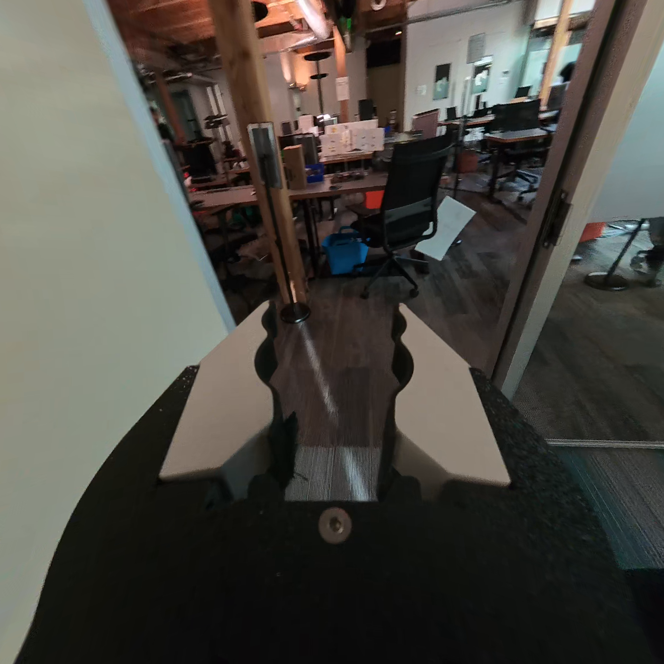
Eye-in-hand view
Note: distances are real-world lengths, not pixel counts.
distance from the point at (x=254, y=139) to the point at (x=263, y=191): 0.3 m
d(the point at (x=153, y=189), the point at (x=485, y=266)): 2.6 m
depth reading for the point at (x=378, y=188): 2.0 m
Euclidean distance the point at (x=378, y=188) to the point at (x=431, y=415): 2.3 m
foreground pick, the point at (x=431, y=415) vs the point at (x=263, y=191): the point at (x=431, y=415)
